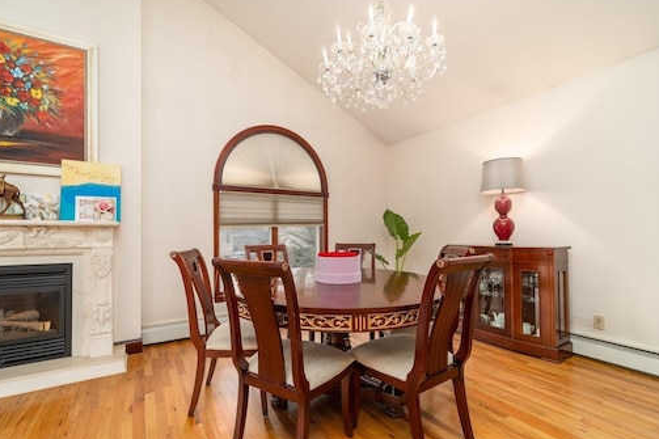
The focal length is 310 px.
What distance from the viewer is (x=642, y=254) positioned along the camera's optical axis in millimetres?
2512

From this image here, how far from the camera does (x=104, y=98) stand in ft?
8.66

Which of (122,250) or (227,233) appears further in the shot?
(227,233)

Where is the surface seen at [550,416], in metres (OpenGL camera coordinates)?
(1.25, -1.13, -1.79)

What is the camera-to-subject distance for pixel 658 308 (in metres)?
2.42

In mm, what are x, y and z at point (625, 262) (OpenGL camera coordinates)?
(2296, -353, -2584)

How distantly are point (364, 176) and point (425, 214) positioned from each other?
1.00m

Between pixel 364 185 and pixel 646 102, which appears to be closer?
pixel 646 102

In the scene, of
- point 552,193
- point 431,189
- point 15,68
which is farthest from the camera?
point 431,189

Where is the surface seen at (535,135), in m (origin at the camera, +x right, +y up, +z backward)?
(1.94, 0.78, -3.18)

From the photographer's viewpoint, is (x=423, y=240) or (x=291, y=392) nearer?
(x=291, y=392)

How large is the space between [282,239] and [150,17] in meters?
2.64

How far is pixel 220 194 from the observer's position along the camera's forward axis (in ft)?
11.1

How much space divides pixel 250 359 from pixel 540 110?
3.35 metres

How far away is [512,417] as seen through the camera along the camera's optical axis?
1773 mm

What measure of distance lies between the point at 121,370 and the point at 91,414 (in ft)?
2.00

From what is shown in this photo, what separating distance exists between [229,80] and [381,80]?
2.12 m

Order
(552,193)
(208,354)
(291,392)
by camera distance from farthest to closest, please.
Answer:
(552,193) → (208,354) → (291,392)

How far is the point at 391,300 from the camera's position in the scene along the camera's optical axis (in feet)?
4.82

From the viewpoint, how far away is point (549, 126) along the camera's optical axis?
10.1 feet

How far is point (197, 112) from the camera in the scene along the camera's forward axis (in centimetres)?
332

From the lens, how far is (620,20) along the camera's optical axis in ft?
7.94

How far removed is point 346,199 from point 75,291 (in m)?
3.16
